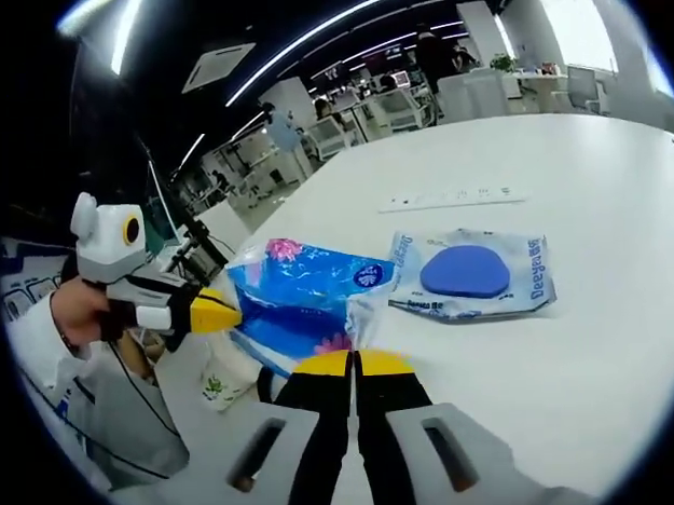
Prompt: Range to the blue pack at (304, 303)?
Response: 0.163 meters

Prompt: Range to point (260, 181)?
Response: 4.437 meters

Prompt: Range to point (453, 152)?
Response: 0.507 meters

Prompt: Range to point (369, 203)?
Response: 0.500 meters

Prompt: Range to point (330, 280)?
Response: 0.183 meters

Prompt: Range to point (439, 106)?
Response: 1.914 meters

